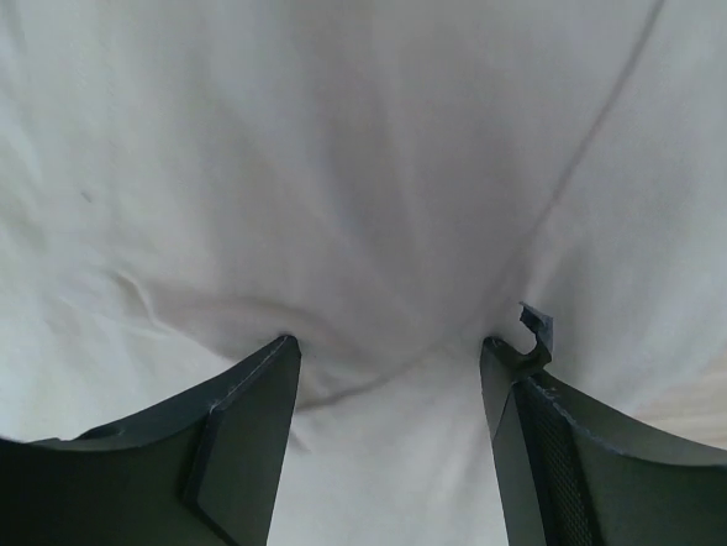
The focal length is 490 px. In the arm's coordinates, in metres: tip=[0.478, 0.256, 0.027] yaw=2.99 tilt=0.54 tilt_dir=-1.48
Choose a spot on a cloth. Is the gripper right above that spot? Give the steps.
Cloth: at (354, 176)
Where the gripper would land: (390, 346)
Offset right in the image ≈ -0.010 m
Offset up in the image ≈ 0.053 m
Image right, in the arm's axes = (cos(yaw), sin(yaw)) = (cos(2.99), sin(2.99)) = (-0.989, 0.151)
Image up, in the arm's axes = (-sin(yaw), cos(yaw)) = (-0.151, -0.989)
Move = offset right × image right + offset up × image up = -0.010 × (-0.989, 0.151) + 0.053 × (-0.151, -0.989) = (0.002, -0.054) m
Goal = tip + move = (0.478, 0.256) + (0.002, -0.054) = (0.480, 0.202) m
Distance to move = √(0.002² + (-0.054)²) = 0.054 m
Lined up (within 0.02 m)? 0.054 ≥ 0.02, so no
